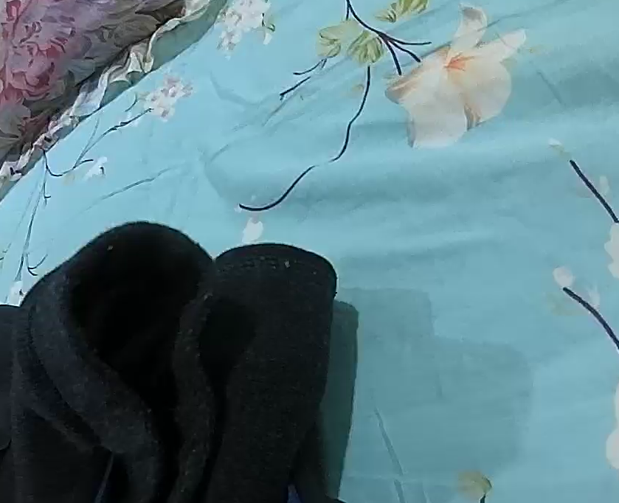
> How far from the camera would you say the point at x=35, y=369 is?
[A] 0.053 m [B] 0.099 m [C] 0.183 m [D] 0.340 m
B
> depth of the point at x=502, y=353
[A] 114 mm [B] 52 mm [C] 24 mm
A
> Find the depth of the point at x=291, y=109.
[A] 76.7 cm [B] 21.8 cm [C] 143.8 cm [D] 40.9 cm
B
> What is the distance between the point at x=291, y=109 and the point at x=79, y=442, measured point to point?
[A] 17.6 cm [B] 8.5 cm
A
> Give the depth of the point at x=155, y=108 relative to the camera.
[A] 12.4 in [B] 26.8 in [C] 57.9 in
A
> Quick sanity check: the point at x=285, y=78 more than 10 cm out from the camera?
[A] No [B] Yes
B
